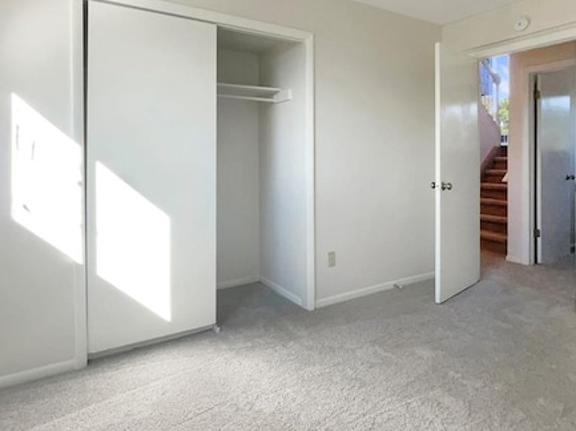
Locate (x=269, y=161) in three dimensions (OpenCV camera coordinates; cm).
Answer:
(-17, -48, 329)

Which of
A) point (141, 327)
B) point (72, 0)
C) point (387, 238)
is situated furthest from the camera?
point (387, 238)

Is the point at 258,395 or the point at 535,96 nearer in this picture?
the point at 258,395

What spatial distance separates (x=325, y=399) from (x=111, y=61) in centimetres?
201

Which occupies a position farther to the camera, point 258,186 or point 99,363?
point 258,186

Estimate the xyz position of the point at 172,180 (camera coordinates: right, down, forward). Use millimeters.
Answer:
(-691, -214, 2211)

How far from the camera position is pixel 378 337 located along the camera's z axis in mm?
2442

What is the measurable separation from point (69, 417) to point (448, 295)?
2.63m

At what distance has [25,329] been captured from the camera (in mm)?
1876

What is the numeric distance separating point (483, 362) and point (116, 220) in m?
2.14

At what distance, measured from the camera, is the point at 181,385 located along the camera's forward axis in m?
1.90

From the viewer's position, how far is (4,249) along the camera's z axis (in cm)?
179

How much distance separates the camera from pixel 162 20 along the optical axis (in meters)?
2.09

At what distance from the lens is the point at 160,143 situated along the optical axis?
214 centimetres

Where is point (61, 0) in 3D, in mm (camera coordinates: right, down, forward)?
(-1155, -1097, 1809)

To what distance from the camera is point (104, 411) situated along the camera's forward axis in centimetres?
168

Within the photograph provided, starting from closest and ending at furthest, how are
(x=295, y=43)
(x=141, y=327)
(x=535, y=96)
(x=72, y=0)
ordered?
(x=72, y=0), (x=141, y=327), (x=295, y=43), (x=535, y=96)

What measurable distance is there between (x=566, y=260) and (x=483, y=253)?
78 centimetres

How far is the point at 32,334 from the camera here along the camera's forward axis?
1.89m

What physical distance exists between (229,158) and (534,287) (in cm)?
284

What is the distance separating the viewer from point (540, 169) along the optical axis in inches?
161

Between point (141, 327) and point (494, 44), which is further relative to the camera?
point (494, 44)

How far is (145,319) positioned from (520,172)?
393cm
